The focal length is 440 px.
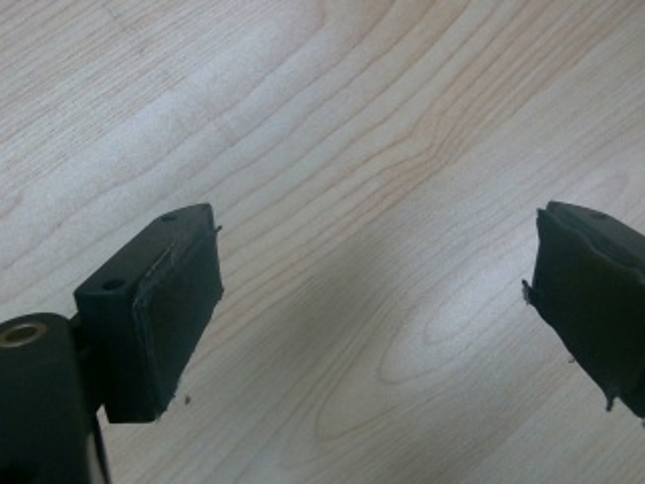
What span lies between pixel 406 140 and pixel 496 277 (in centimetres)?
6.3

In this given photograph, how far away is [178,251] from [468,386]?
121mm

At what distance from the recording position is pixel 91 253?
15.8cm

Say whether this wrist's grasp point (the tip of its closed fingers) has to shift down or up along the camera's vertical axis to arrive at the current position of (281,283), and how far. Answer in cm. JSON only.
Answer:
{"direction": "down", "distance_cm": 2.0}

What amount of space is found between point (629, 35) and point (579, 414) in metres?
0.157

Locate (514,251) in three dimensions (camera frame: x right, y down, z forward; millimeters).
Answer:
(74, 3, 164)

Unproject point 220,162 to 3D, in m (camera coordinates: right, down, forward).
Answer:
(-0.037, -0.029, 0.163)

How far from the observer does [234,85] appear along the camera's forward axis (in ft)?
0.545

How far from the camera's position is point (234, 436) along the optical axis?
0.154 meters

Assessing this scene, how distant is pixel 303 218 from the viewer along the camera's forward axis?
162 mm

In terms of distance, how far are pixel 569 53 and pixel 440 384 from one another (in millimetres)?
143

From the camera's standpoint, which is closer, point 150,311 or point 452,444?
point 150,311

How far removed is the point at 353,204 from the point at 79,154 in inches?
3.94

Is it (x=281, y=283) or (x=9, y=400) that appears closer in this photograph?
(x=9, y=400)

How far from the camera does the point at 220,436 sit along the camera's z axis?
15.4 cm

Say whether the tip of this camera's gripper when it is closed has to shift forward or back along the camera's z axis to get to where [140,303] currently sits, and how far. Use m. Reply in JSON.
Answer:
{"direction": "back", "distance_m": 0.036}

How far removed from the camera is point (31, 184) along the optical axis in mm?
159

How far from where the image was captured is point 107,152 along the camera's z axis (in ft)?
0.531

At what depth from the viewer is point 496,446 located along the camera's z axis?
157 mm

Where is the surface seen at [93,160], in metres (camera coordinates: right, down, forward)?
(-0.082, -0.029, 0.161)

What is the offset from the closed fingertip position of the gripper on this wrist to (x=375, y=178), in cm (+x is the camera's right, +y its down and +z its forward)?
(0.9, -1.9, 5.8)

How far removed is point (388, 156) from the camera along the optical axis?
0.166 m

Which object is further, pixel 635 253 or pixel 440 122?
pixel 440 122

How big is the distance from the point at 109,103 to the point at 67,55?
0.077 ft

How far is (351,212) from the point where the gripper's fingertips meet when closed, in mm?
56
